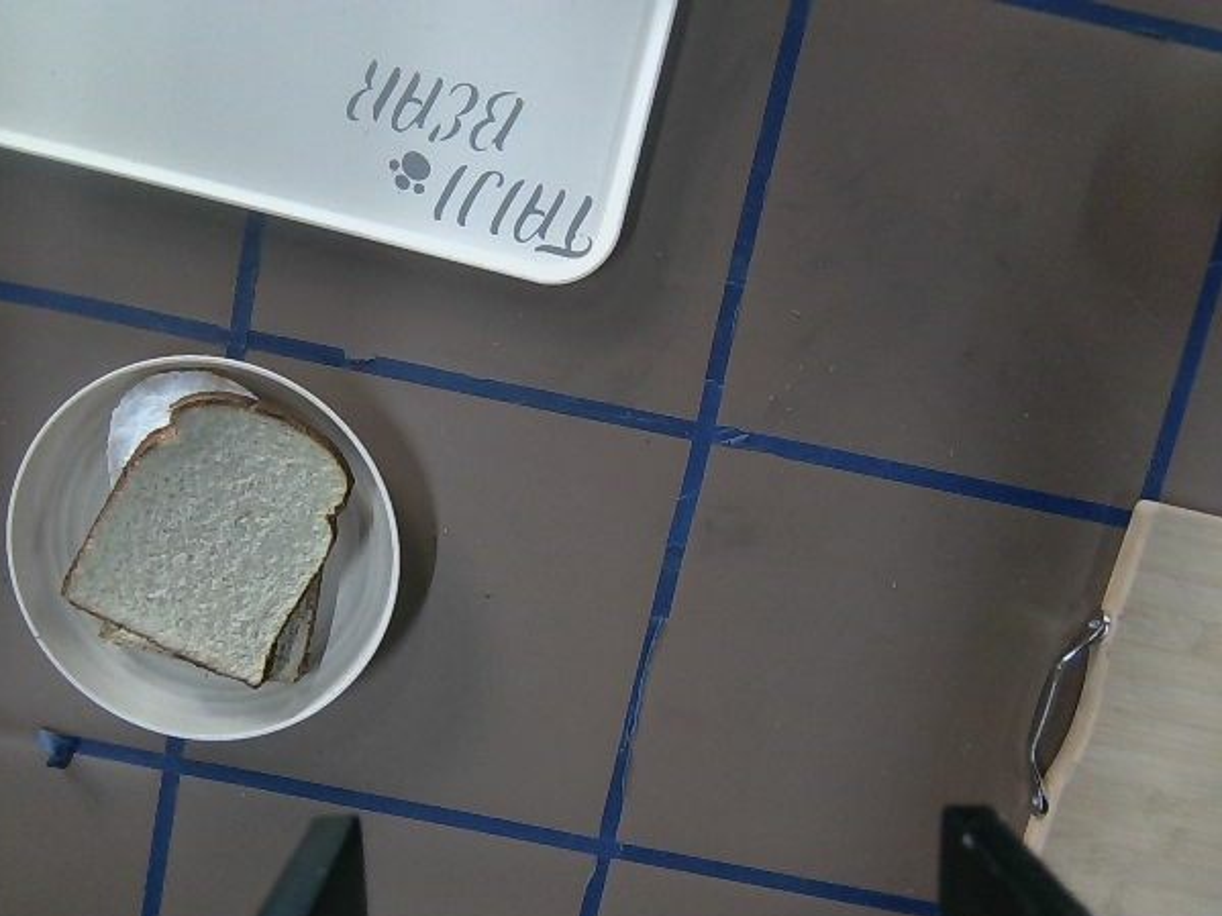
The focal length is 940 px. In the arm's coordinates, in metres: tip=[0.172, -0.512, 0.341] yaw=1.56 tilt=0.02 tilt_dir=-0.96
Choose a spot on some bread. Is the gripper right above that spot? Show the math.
Bread: at (211, 539)
Going straight down, the gripper lands at: (608, 533)
Offset right in the image: about -0.195 m
Offset up in the image: about 0.006 m
Image right, in the arm's axes = (cos(yaw), sin(yaw)) = (cos(1.56), sin(1.56)) = (0.011, 1.000)
Image up, in the arm's axes = (-sin(yaw), cos(yaw)) = (-1.000, 0.011)
Move = offset right * image right + offset up * image up = -0.195 * (0.011, 1.000) + 0.006 * (-1.000, 0.011) = (-0.008, -0.195) m
New position = tip + move = (0.172, -0.512) + (-0.008, -0.195) = (0.164, -0.707) m
Length of the move = sqrt((-0.008)^2 + (-0.195)^2) = 0.195 m
Lined up (within 0.02 m)? 0.195 >= 0.02, so no
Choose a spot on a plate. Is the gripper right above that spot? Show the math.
Plate: at (166, 694)
Going straight down, the gripper lands at: (608, 533)
Offset right in the image: about -0.237 m
Offset up in the image: about -0.083 m
Image right, in the arm's axes = (cos(yaw), sin(yaw)) = (cos(1.56), sin(1.56)) = (0.011, 1.000)
Image up, in the arm's axes = (-sin(yaw), cos(yaw)) = (-1.000, 0.011)
Move = offset right * image right + offset up * image up = -0.237 * (0.011, 1.000) + (-0.083) * (-1.000, 0.011) = (0.080, -0.238) m
New position = tip + move = (0.172, -0.512) + (0.080, -0.238) = (0.252, -0.750) m
Length of the move = sqrt(0.080^2 + (-0.238)^2) = 0.251 m
Lined up (within 0.02 m)? 0.251 >= 0.02, so no
